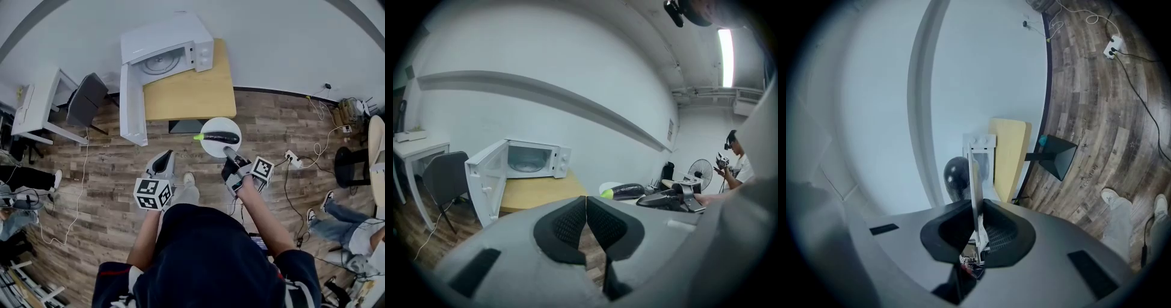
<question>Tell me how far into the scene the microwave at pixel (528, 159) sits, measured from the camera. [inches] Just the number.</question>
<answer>29.3</answer>
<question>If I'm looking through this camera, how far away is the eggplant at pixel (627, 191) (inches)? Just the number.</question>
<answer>8.6</answer>
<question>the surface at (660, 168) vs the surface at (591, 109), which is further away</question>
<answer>surface at (660, 168)</answer>
